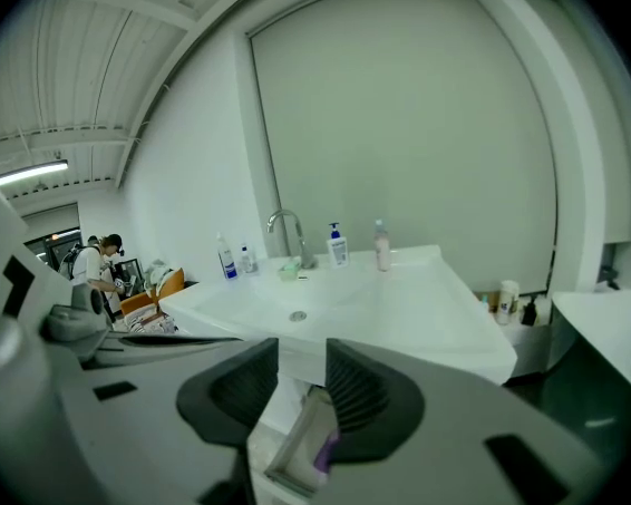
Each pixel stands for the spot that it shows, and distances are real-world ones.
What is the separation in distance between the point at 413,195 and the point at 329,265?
493 millimetres

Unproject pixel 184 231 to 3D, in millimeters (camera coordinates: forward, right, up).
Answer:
(1148, -1071, 177)

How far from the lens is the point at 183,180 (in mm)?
1016

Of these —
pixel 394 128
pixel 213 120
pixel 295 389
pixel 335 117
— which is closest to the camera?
pixel 295 389

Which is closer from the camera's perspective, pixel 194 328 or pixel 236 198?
pixel 194 328

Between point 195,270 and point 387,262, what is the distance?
1.41m

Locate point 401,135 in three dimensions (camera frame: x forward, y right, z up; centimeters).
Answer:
(62.6, 39.3, 52.2)

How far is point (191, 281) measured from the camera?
4.214 ft

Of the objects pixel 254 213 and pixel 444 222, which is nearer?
pixel 444 222

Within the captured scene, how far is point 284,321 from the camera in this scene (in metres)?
0.59

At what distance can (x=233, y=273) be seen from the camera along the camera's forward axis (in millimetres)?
756

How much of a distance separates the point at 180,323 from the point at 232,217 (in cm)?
60.8

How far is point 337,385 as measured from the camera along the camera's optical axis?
0.08 m

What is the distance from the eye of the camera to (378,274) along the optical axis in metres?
0.56

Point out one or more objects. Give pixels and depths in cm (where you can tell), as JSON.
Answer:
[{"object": "drawer", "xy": [295, 445]}, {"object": "faucet", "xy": [306, 256], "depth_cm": 66.9}]

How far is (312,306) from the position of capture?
2.057 feet

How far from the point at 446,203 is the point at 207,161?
132.6cm

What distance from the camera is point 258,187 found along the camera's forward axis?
2.668 feet
